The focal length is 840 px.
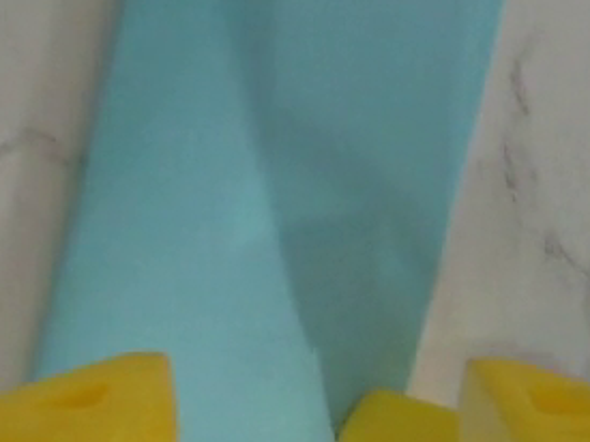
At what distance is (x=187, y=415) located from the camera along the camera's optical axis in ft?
0.516

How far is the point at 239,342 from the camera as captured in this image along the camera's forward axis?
0.531 ft

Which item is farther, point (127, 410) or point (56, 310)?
point (56, 310)

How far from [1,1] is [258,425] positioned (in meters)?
0.096

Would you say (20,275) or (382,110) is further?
(382,110)

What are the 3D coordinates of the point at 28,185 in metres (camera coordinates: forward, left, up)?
(0.126, 0.040, 0.005)

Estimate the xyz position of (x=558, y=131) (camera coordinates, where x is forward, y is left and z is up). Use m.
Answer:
(0.223, -0.071, 0.024)

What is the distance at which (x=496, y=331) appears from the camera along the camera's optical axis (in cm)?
22.2

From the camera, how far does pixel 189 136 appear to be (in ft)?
0.469

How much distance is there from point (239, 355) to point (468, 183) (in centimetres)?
7.3

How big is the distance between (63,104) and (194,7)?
0.091 ft

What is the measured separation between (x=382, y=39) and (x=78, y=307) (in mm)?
80

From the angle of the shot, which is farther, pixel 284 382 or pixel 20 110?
pixel 284 382

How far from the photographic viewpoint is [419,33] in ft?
0.579

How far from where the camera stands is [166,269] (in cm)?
14.6

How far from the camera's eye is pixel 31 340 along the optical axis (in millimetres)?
132

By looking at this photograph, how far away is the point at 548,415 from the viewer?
77 millimetres

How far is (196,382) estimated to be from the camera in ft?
0.515

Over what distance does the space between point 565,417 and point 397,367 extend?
121 mm

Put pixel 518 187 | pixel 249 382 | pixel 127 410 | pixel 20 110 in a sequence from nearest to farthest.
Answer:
pixel 127 410, pixel 20 110, pixel 249 382, pixel 518 187

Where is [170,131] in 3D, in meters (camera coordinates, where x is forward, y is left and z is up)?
(0.140, 0.021, 0.015)

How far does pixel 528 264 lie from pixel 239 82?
4.46 inches

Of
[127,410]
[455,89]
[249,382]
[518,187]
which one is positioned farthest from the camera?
[518,187]
